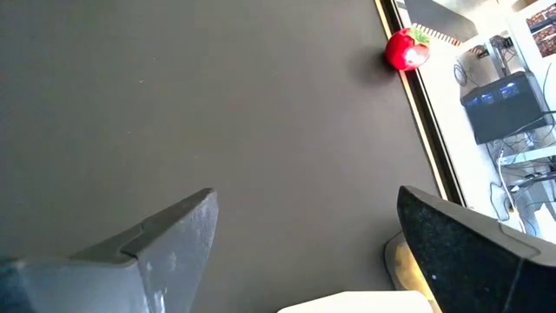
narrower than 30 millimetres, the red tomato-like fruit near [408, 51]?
no
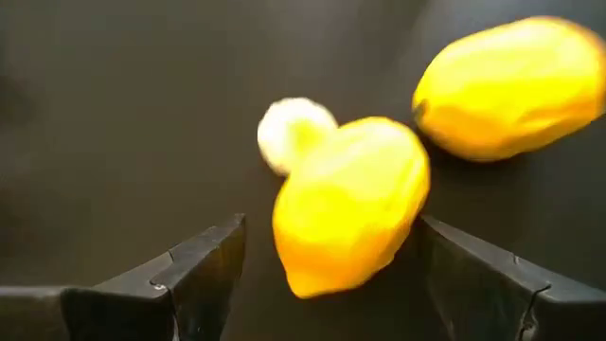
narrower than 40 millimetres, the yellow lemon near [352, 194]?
no
